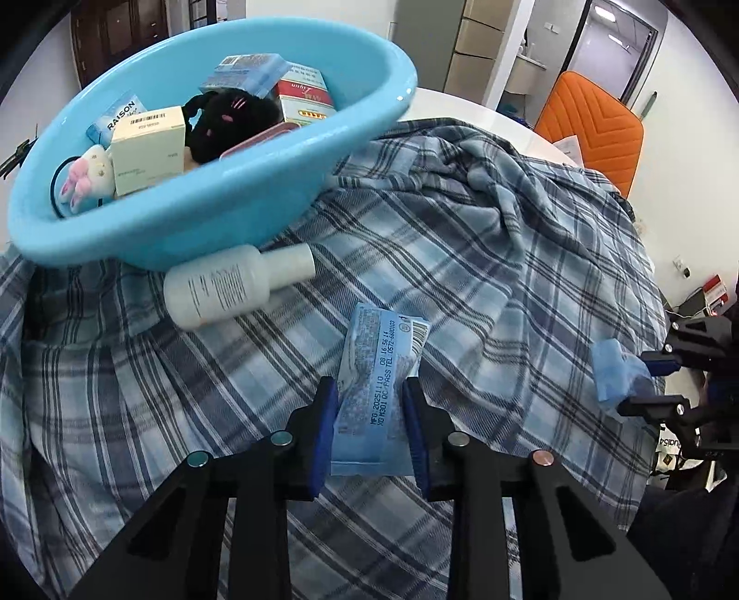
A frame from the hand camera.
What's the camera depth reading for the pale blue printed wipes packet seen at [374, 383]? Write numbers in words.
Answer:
Twelve centimetres
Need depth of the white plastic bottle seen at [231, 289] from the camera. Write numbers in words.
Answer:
Fourteen centimetres
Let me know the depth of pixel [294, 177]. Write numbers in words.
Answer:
Nine centimetres
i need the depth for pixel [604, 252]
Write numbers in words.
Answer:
Twenty-two centimetres
